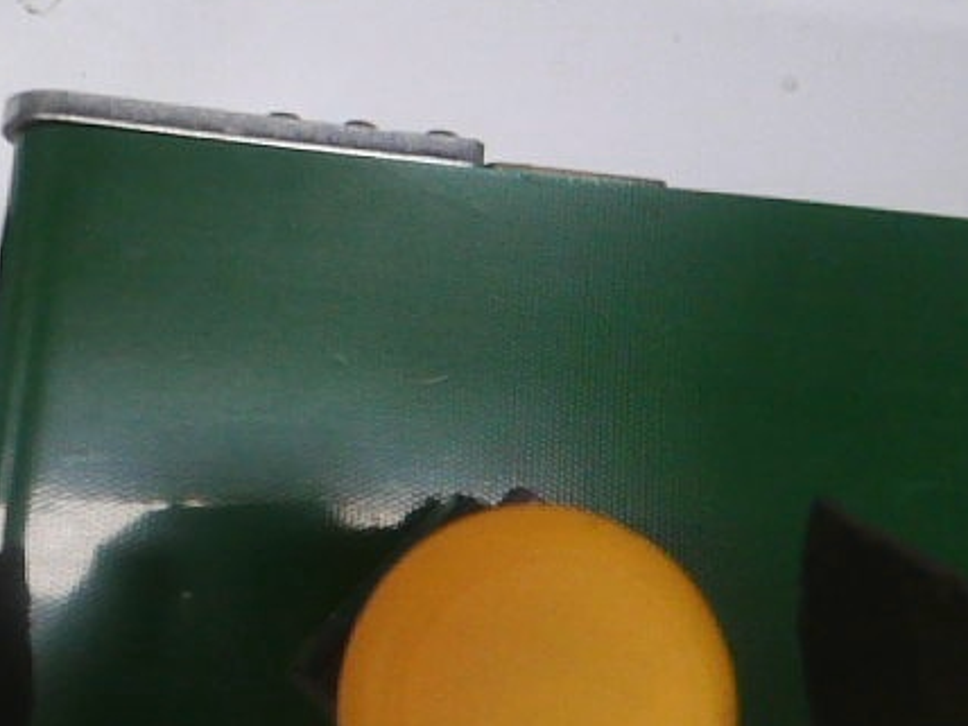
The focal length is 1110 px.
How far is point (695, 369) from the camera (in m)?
0.191
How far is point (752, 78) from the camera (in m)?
0.280
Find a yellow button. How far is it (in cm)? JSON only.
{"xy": [539, 699], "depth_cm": 9.6}
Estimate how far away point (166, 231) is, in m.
0.184
